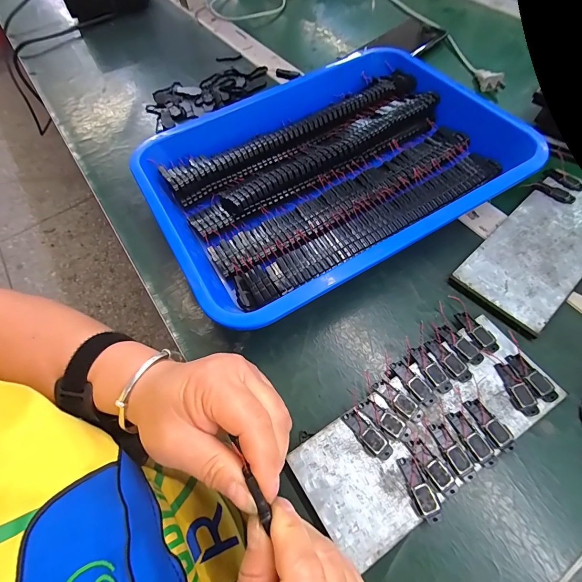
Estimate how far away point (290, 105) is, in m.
0.323
